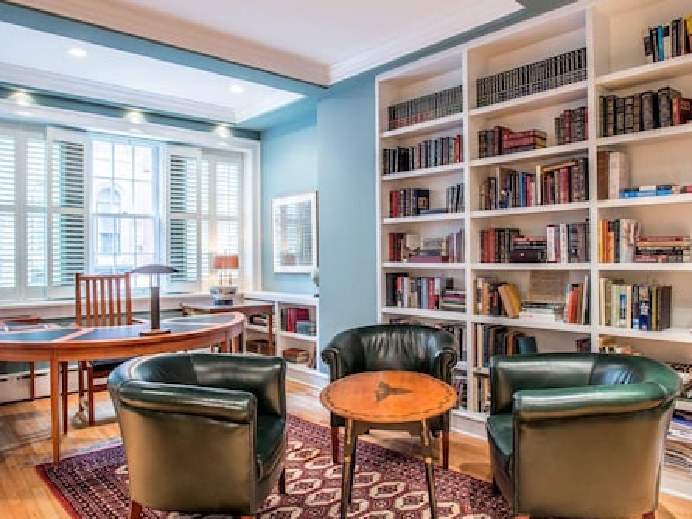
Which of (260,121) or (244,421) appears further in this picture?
(260,121)

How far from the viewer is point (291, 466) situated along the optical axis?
301 centimetres

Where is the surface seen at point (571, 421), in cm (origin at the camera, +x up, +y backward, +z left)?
(-61, -190, -85)

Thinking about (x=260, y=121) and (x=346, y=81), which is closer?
(x=346, y=81)

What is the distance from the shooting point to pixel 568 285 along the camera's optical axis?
3.16 meters

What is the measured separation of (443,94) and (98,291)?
3.62 meters

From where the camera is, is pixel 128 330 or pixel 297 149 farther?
pixel 297 149

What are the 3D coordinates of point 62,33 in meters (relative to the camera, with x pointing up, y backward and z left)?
(1.46, -3.30, 1.82)

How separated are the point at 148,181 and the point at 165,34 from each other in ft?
8.05

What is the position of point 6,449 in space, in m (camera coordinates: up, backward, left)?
(-1.25, -3.41, 2.23)

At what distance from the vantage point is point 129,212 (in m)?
5.48

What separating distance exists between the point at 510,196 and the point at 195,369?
88.0 inches

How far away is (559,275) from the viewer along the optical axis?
3.29m

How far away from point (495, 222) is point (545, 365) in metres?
1.35

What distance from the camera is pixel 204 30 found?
3590 millimetres

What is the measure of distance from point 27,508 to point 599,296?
10.7ft

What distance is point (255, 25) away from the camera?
3.52 m

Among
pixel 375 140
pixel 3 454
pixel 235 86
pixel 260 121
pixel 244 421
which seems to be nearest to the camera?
pixel 244 421

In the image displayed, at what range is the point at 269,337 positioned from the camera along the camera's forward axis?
5421mm

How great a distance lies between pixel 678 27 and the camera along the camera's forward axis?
104 inches

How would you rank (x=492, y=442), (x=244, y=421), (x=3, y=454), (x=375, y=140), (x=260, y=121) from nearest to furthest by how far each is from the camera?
(x=244, y=421) → (x=492, y=442) → (x=3, y=454) → (x=375, y=140) → (x=260, y=121)

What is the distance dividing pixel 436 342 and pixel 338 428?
785 millimetres

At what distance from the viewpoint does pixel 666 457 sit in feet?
8.63
